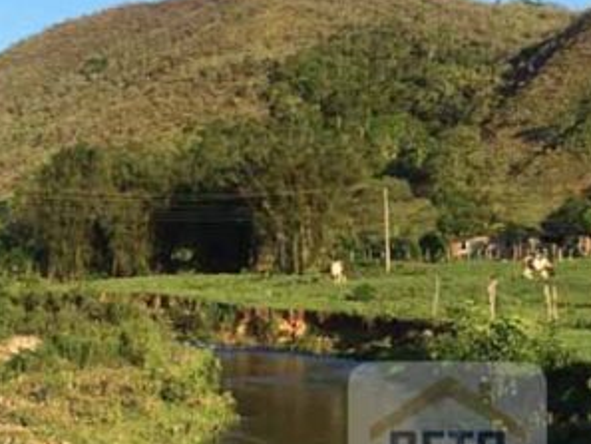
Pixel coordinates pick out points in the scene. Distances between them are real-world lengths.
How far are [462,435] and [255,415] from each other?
537 centimetres

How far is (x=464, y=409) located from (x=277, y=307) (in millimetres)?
17564

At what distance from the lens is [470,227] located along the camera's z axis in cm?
6219

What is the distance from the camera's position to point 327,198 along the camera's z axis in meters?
57.3

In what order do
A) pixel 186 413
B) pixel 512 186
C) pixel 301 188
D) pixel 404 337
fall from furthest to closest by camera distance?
pixel 512 186, pixel 301 188, pixel 404 337, pixel 186 413

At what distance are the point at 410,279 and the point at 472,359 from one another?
20.5m

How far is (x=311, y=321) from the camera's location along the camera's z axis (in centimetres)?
3973

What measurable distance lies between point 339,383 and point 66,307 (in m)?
11.0

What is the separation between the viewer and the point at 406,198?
69182 millimetres

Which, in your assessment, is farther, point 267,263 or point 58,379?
point 267,263

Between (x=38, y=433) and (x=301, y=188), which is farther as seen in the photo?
(x=301, y=188)

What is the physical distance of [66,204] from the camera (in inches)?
2408

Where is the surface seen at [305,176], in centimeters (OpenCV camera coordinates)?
(37, -184, 5732)

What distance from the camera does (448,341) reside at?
28179 mm

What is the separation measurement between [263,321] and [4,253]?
24961 millimetres

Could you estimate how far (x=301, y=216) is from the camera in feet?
185

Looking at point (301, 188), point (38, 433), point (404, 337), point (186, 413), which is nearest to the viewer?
point (38, 433)

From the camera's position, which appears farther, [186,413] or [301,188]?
[301,188]

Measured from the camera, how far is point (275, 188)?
57142mm

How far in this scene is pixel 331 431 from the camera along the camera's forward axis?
23.8 m

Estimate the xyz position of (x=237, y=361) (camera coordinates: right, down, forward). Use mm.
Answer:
(-1452, 3504, 35284)

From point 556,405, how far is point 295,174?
35276mm

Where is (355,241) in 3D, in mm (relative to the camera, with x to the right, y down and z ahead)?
(2454, 842, 59236)
